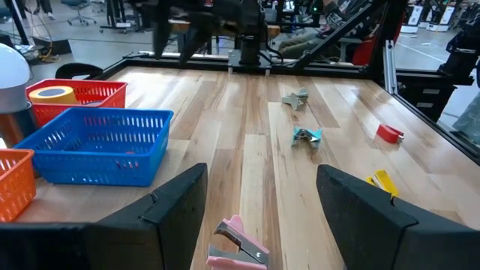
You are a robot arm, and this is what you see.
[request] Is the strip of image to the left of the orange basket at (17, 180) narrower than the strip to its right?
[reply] yes
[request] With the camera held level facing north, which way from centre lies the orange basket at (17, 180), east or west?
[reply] west
